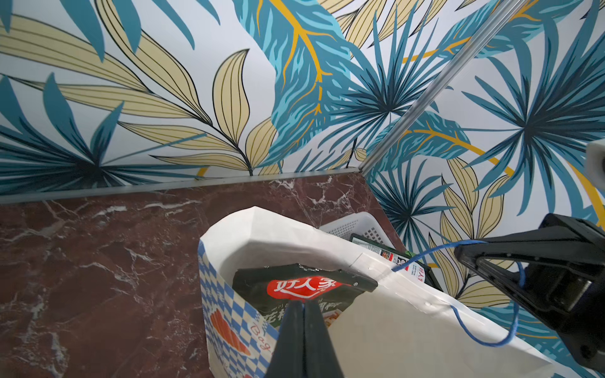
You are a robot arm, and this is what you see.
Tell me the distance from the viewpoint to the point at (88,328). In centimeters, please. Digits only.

34.9

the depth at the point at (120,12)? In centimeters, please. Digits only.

28.5

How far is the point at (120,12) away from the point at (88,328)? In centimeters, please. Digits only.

45.6

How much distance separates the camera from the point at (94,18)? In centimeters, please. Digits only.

27.9

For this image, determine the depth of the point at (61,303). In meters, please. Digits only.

0.352

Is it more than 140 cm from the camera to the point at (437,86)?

no

